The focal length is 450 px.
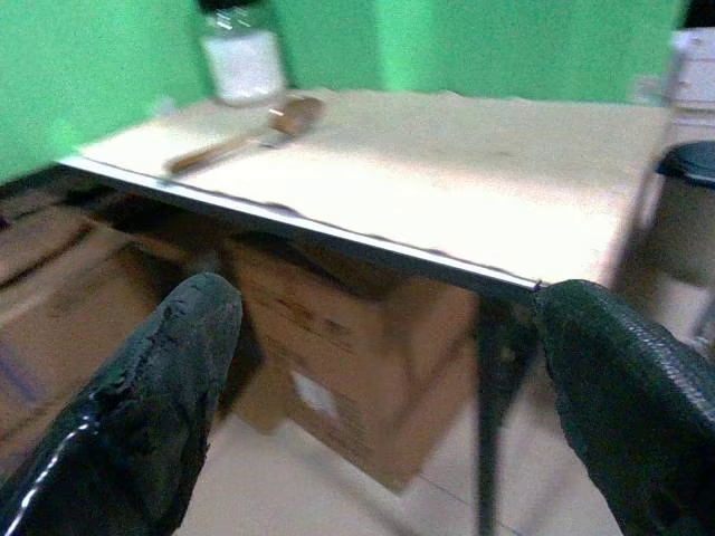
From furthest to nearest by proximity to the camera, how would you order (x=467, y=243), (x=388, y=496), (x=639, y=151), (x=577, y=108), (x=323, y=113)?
(x=388, y=496) > (x=323, y=113) > (x=577, y=108) > (x=639, y=151) > (x=467, y=243)

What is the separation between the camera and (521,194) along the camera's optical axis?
345mm

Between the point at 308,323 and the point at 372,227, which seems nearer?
the point at 372,227

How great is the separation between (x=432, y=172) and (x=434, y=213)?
0.071m

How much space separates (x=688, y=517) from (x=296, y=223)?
31.6cm

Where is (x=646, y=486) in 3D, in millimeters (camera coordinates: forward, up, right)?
(65, -32, 42)

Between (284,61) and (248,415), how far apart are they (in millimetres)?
725

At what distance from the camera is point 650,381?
6.4cm

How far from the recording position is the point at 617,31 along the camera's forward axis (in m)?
0.427

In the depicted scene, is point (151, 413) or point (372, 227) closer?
point (151, 413)

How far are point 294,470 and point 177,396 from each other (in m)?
0.919

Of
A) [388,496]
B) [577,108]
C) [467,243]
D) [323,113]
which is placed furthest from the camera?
[388,496]

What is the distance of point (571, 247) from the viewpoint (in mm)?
284

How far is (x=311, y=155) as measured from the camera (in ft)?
1.532

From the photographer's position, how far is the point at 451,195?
1.176ft

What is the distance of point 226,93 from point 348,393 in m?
0.503

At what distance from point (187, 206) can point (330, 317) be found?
0.873 ft

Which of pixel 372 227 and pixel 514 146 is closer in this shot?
pixel 372 227

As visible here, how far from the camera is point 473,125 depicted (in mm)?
470

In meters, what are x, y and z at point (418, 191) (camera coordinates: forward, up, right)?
(0.371, 0.058, 0.050)

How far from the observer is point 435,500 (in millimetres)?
812

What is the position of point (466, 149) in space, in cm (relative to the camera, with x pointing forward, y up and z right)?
(42.5, 10.7, 10.3)

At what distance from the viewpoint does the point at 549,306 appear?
93mm
